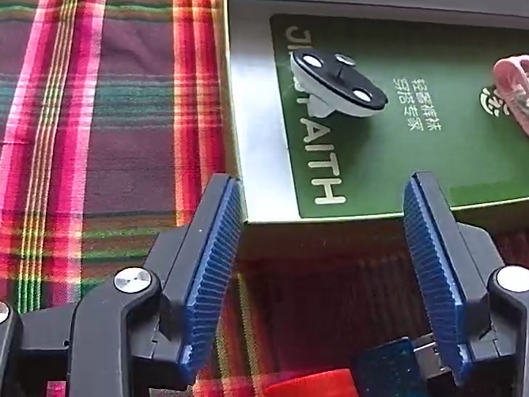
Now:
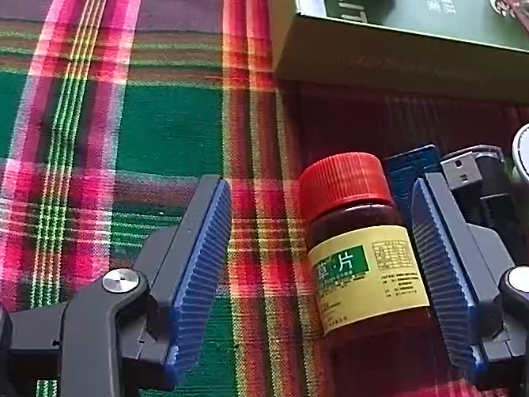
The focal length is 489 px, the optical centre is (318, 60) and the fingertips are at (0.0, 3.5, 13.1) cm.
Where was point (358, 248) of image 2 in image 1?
out of view
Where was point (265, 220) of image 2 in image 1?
out of view
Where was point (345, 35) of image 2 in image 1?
[306, 229]
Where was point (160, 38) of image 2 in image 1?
[110, 223]
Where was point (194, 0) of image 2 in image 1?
[142, 167]
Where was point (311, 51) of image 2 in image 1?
[269, 241]
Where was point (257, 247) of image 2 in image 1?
out of view
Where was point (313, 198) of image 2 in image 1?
out of view
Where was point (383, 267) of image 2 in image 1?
out of view
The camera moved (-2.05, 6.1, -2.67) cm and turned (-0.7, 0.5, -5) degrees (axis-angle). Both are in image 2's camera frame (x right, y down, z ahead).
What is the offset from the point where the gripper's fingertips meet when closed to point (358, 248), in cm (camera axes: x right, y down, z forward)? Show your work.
Match in image 1: out of view, so can't triangulate
Depth by eye ≈ 12.5 cm
Right of the camera ≈ 1.1 cm
Down from the camera ≈ 5.1 cm
From the fingertips = (right, down, depth) - fingertips = (1.1, 5.1, 12.5) - (0.0, 3.5, 13.1) = (1.1, 1.6, -0.6) cm
Would closing now pinch that exact spot? maybe
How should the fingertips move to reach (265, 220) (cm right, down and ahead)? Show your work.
Match in image 1: out of view, so can't triangulate
Depth by eye ≈ 15.5 cm
Right of the camera ≈ -1.8 cm
Down from the camera ≈ 5.3 cm
From the fingertips = (right, down, depth) - fingertips = (-1.8, 5.3, 15.5) - (0.0, 3.5, 13.1) = (-1.8, 1.8, 2.4) cm
Would closing now pinch that exact spot? no
